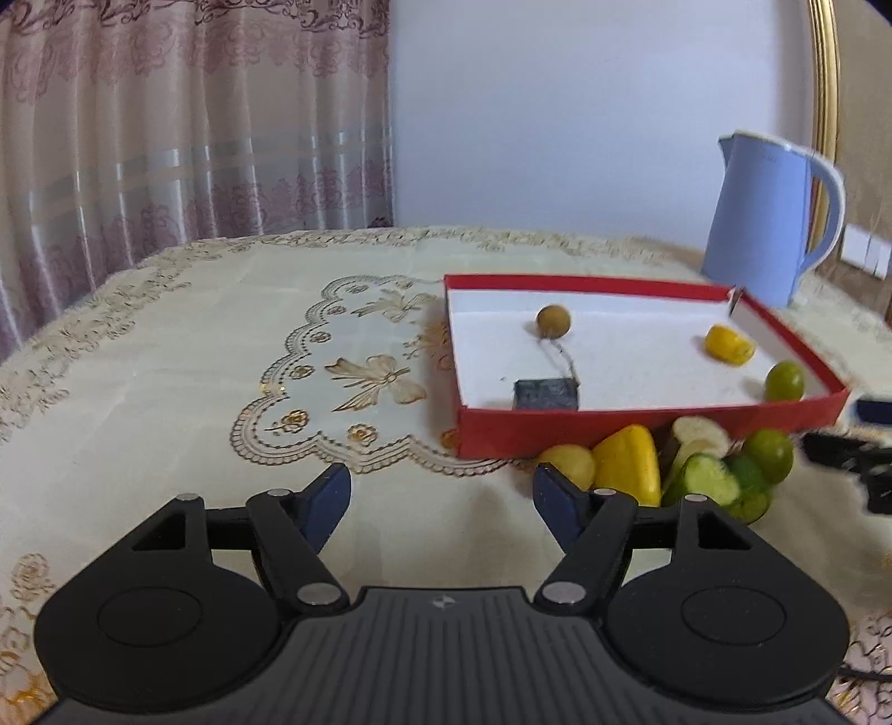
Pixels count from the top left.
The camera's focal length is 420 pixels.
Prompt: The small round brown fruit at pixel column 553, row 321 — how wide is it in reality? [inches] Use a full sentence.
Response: The true width of the small round brown fruit at pixel column 553, row 321 is 1.1 inches.

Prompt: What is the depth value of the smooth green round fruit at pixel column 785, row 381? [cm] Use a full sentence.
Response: Looking through the camera, the smooth green round fruit at pixel column 785, row 381 is about 23.2 centimeters away.

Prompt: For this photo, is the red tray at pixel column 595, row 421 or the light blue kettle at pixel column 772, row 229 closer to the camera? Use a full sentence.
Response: Looking at the red tray at pixel column 595, row 421 and the light blue kettle at pixel column 772, row 229, what sits nearer the lens is the red tray.

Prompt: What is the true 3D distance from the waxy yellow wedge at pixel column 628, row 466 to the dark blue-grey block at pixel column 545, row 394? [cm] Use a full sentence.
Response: The vector from the waxy yellow wedge at pixel column 628, row 466 to the dark blue-grey block at pixel column 545, row 394 has a length of 5.6 centimeters.

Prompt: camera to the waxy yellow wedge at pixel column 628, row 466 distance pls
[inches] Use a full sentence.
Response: The estimated depth of the waxy yellow wedge at pixel column 628, row 466 from the camera is 6.9 inches.

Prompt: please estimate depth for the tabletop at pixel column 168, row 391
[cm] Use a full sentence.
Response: The estimated depth of the tabletop at pixel column 168, row 391 from the camera is 25.7 centimeters.

